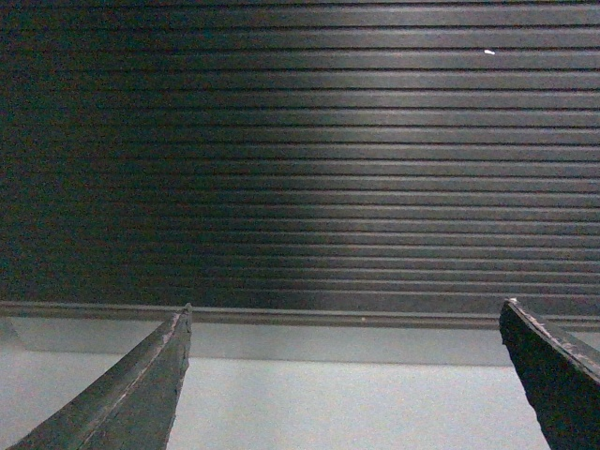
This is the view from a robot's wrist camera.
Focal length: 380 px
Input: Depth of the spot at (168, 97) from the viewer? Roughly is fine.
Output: 47 centimeters.
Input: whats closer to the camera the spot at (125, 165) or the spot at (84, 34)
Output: The spot at (84, 34).
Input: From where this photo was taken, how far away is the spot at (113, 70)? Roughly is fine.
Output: 46 centimeters.
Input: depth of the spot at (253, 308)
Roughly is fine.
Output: 65 centimeters.
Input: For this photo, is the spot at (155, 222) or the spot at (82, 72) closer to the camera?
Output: The spot at (82, 72).
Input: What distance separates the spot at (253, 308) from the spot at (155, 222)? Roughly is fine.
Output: 22 centimeters.
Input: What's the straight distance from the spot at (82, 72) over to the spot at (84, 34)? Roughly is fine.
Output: 4 centimeters.
